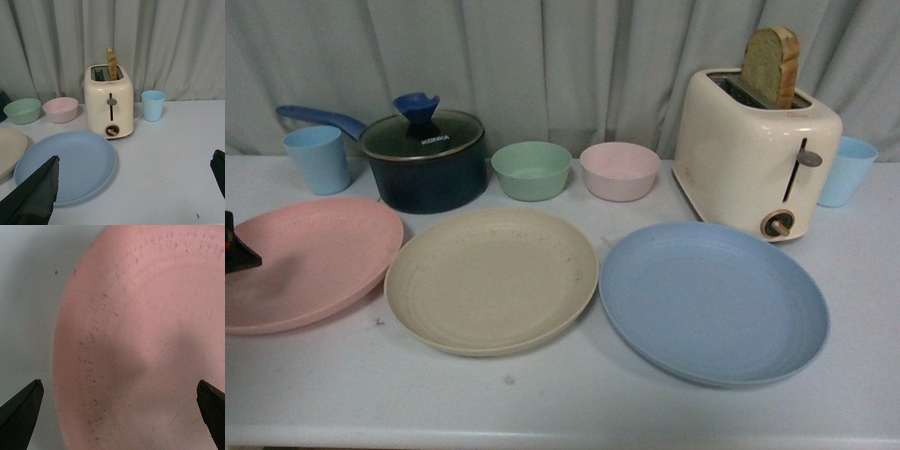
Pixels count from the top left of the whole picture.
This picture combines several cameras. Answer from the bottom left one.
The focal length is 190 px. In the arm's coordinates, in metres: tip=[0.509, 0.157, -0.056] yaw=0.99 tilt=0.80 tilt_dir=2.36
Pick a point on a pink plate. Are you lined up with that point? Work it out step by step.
Pink plate: pixel (161, 320)
Spot straight below the gripper: (108, 382)
Gap right in the picture: about 0.037 m
Gap up in the picture: about 0.044 m
Picture right, in the arm's axes = (cos(yaw), sin(yaw)) = (cos(0.99), sin(0.99)) = (0.549, 0.836)
Picture up, in the arm's axes = (-sin(yaw), cos(yaw)) = (-0.836, 0.549)
Move = gap right * picture right + gap up * picture up = 0.037 * (0.549, 0.836) + 0.044 * (-0.836, 0.549) = (-0.016, 0.055) m
Goal = tip + move = (0.509, 0.157) + (-0.016, 0.055) = (0.493, 0.212) m
Length of the move = sqrt((-0.016)^2 + 0.055^2) = 0.057 m
Lined up (within 0.02 m)? 0.057 >= 0.02, so no
